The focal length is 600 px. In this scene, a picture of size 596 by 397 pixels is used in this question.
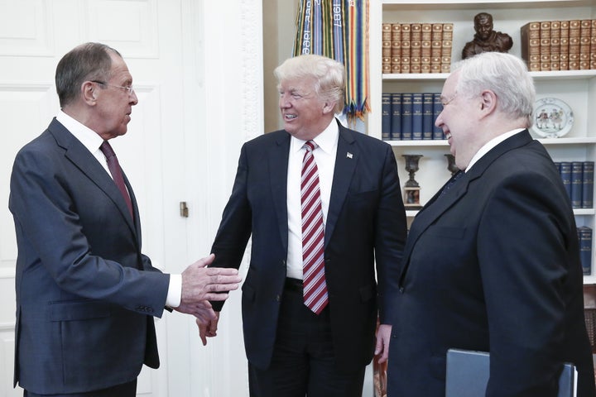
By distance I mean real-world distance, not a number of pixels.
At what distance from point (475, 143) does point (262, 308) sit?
959mm

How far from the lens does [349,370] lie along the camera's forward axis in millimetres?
2021

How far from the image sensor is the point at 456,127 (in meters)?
1.50

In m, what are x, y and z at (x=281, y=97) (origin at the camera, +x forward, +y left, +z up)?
(2.13, 0.06, 0.36)

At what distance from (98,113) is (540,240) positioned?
1249mm

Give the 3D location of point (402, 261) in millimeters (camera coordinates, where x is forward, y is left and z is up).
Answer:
(1540, -271, -164)

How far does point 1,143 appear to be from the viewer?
8.73ft

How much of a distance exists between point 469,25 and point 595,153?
102cm

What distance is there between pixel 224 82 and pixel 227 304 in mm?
1012

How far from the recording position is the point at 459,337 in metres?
1.38

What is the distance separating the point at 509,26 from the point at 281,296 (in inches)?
90.3

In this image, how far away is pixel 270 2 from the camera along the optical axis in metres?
3.04

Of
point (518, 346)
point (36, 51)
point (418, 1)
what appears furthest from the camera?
point (418, 1)

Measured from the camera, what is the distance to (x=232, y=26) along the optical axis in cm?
265

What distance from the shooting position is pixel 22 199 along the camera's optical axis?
1533 millimetres

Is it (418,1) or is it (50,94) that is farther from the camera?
(418,1)

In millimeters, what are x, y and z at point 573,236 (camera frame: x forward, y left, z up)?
(1312, -606, -83)

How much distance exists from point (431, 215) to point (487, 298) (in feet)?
0.90

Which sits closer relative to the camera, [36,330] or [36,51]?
[36,330]

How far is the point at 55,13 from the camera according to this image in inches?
106

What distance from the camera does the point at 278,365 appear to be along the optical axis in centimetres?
206

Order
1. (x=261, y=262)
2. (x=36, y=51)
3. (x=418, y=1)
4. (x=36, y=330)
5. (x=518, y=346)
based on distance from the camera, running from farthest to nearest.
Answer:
(x=418, y=1), (x=36, y=51), (x=261, y=262), (x=36, y=330), (x=518, y=346)

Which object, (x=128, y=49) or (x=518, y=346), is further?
(x=128, y=49)
